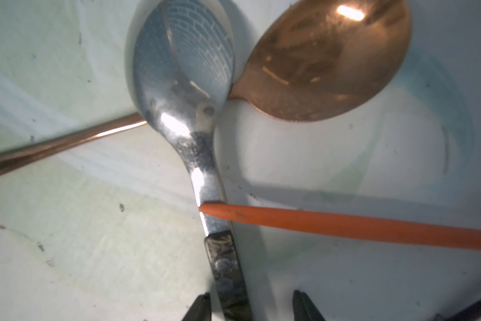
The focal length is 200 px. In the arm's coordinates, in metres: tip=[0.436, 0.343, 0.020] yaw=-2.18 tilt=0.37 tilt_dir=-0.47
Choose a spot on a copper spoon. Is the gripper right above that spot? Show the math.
Copper spoon: pixel (326, 56)
Going straight down, the gripper lands at: (244, 298)
Error right in the picture ≈ 0.028 m
Error up in the picture ≈ 0.094 m
Picture right, in the arm's axes = (cos(yaw), sin(yaw)) = (cos(-2.18), sin(-2.18)) = (-0.572, -0.820)
Picture up, in the arm's axes = (-sin(yaw), cos(yaw)) = (0.820, -0.572)
Move = error right · picture right + error up · picture up = 0.028 · (-0.572, -0.820) + 0.094 · (0.820, -0.572) = (0.061, -0.077) m
Target = tip + move = (0.436, 0.343) + (0.061, -0.077) = (0.497, 0.266) m
Distance to move = √(0.061² + (-0.077)²) = 0.098 m
Lined up (within 0.02 m)? 0.098 ≥ 0.02, so no
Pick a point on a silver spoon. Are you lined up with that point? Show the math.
Silver spoon: pixel (180, 65)
Going straight down, the gripper lands at: (244, 298)
Error right in the picture ≈ -0.024 m
Error up in the picture ≈ 0.093 m
Picture right, in the arm's axes = (cos(yaw), sin(yaw)) = (cos(-2.18), sin(-2.18)) = (-0.572, -0.820)
Picture up, in the arm's axes = (-sin(yaw), cos(yaw)) = (0.820, -0.572)
Move = error right · picture right + error up · picture up = -0.024 · (-0.572, -0.820) + 0.093 · (0.820, -0.572) = (0.090, -0.034) m
Target = tip + move = (0.436, 0.343) + (0.090, -0.034) = (0.526, 0.309) m
Distance to move = √(0.090² + (-0.034)²) = 0.096 m
Lined up (within 0.02 m)? 0.096 ≥ 0.02, so no
